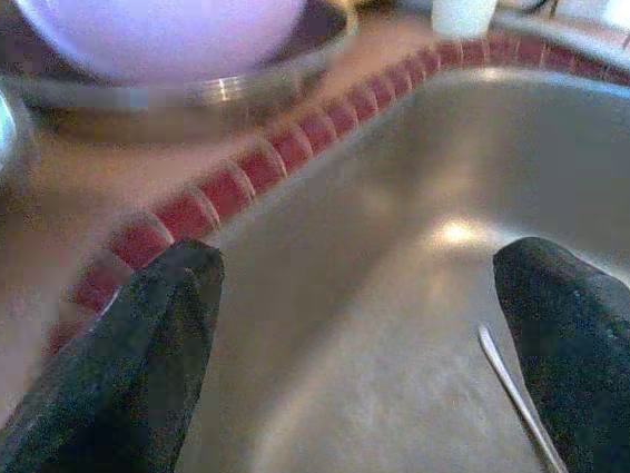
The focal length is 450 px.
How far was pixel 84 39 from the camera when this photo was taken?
0.555ft

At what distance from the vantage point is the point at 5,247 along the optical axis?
0.137 meters

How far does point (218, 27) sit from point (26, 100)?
0.248ft

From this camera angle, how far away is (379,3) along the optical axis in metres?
0.321

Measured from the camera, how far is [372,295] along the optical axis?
1.004ft

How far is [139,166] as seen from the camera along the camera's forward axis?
174 mm

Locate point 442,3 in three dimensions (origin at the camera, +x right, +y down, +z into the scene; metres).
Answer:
(0.082, -0.151, 0.285)

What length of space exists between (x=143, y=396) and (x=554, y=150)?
30.5cm

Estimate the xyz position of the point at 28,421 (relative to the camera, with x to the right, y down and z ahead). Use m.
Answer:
(-0.035, 0.023, 0.056)

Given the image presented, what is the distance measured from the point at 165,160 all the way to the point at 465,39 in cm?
22.0

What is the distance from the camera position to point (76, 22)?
16.3cm

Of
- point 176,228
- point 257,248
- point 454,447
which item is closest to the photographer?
point 176,228

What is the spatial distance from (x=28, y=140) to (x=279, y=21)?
4.29 inches

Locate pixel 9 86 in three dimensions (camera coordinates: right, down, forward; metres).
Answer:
(-0.107, -0.052, 0.158)

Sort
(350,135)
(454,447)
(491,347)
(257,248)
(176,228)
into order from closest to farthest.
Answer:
(176,228) → (257,248) → (350,135) → (454,447) → (491,347)

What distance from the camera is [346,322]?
11.22 inches

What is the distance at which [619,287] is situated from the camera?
0.236ft

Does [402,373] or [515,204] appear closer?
[402,373]

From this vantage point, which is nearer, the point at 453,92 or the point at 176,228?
the point at 176,228

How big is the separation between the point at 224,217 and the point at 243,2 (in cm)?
8.4

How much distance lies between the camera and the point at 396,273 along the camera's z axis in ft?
1.060

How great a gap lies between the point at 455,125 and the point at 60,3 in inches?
8.86
